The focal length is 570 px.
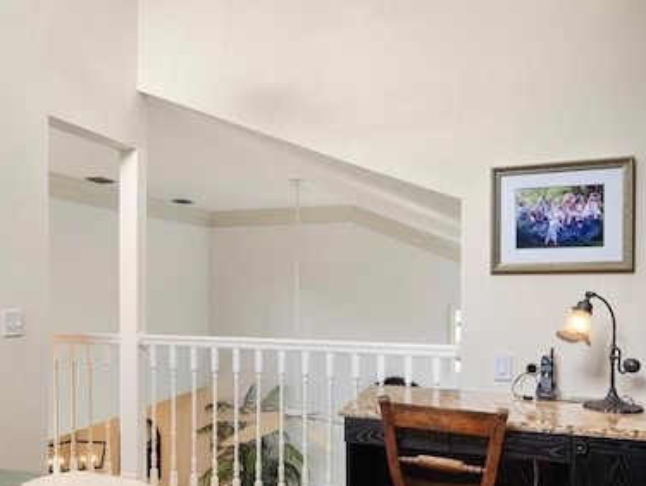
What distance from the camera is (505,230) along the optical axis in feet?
9.40

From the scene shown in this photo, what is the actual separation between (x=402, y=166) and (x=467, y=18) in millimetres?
783

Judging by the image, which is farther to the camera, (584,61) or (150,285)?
(150,285)

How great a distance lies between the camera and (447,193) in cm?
298

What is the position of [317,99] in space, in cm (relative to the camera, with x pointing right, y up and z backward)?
(-4, 78, -311)

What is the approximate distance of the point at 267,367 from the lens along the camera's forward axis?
23.3ft

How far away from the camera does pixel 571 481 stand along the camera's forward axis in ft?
7.25

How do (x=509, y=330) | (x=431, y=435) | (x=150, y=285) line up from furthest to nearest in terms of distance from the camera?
1. (x=150, y=285)
2. (x=509, y=330)
3. (x=431, y=435)

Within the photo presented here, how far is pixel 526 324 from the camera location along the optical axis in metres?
2.83

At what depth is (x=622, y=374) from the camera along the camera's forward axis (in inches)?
107

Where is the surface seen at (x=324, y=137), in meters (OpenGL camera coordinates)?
(0.00, 0.57, -3.10)

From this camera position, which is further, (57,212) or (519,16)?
(57,212)

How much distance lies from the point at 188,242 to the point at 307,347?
5.03 meters

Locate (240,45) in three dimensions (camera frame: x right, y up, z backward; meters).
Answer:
(-0.48, 1.12, -3.20)

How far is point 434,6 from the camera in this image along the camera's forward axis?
9.76 feet

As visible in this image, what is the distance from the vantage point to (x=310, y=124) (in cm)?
311

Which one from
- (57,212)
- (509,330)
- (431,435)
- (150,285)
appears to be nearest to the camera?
(431,435)

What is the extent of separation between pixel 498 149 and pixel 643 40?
29.1 inches

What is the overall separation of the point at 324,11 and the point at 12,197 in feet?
6.15

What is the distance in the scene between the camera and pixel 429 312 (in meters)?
7.28

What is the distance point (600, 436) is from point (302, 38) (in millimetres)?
2322

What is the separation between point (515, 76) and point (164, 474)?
5068 millimetres

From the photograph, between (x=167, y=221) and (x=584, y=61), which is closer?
(x=584, y=61)
